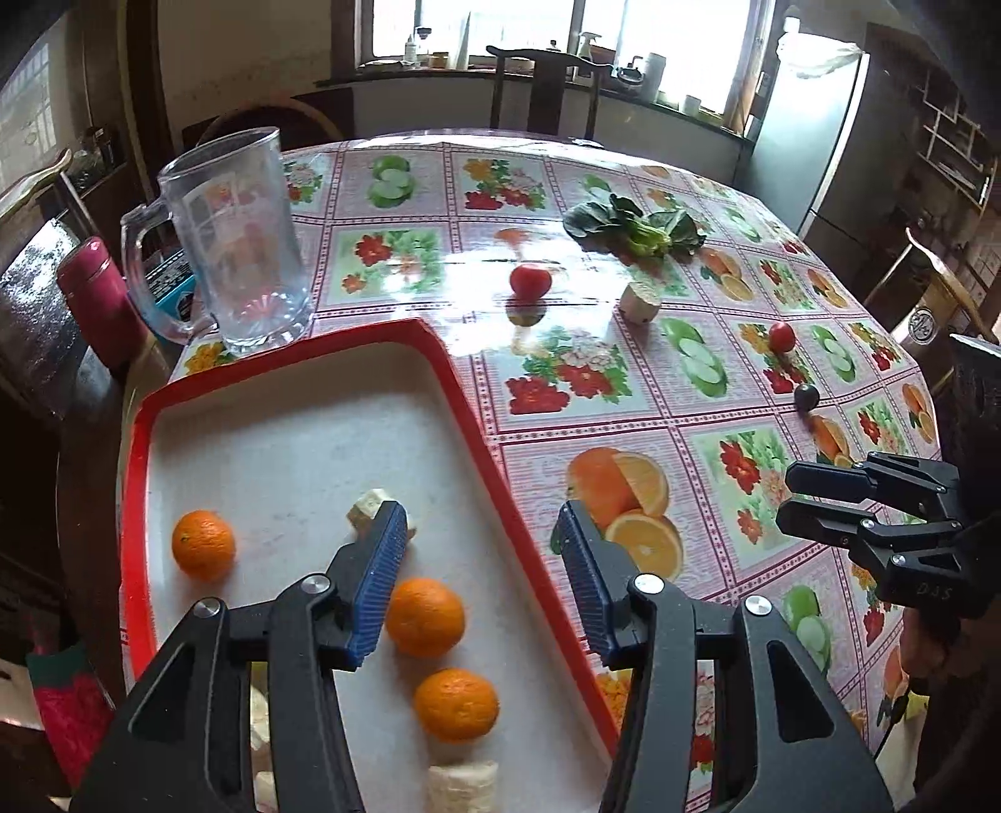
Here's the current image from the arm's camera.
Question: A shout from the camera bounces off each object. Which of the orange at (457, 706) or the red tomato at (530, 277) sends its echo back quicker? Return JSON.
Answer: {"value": "the orange"}

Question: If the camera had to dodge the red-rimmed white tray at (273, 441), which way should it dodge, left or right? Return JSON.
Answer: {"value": "right"}

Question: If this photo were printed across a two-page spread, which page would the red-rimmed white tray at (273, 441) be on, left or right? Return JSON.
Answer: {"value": "left"}

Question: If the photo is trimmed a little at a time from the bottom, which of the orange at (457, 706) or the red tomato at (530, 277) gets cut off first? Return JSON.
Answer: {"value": "the orange"}

